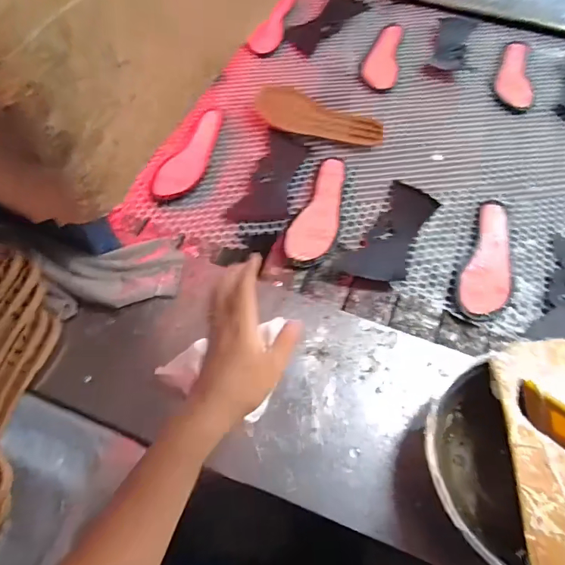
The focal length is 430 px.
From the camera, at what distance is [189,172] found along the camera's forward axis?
28.06 inches

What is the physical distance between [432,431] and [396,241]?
0.315 m

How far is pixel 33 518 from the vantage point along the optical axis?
42.3 cm

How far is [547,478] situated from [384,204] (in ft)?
1.437

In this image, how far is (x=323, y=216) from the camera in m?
0.658

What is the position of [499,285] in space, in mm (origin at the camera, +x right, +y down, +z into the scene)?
(306, 5, 599)

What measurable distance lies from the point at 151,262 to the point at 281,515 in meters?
0.378

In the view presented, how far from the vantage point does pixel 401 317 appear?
1.928ft

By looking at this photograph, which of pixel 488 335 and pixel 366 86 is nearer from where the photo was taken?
pixel 488 335

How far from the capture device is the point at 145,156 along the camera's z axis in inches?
20.65

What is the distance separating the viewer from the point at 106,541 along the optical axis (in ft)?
1.037

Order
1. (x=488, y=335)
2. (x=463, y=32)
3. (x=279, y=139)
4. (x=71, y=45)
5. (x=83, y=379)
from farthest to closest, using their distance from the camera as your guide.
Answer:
(x=463, y=32), (x=279, y=139), (x=488, y=335), (x=83, y=379), (x=71, y=45)

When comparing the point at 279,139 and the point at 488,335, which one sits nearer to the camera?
the point at 488,335

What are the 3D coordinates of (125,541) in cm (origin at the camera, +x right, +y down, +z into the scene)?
(-11.8, 19.4, 32.0)

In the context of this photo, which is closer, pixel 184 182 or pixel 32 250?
pixel 32 250

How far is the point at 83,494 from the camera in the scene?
16.79 inches

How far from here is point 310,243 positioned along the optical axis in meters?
0.637

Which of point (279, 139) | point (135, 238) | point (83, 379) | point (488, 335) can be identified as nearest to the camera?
point (83, 379)

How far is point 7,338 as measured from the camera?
484 mm

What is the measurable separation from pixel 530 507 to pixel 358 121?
0.617 m

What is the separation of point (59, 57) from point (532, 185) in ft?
2.349

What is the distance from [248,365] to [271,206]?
38.8 centimetres

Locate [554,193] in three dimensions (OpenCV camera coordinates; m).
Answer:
(0.462, -0.151, 0.724)
